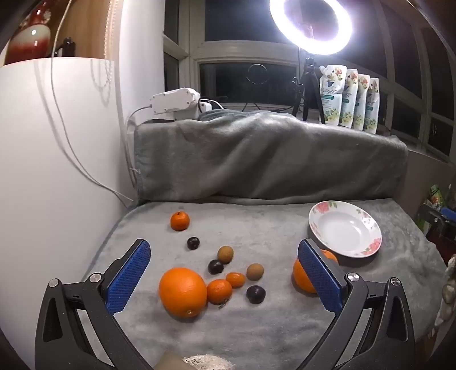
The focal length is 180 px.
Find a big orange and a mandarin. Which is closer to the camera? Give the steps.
Big orange: at (182, 292), depth ≈ 17.8 cm
Mandarin: at (179, 221), depth ≈ 34.3 cm
Comparison: 17.8 < 34.3
Closer: big orange
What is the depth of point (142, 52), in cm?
38.0
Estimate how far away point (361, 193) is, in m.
0.41
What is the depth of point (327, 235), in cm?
30.8
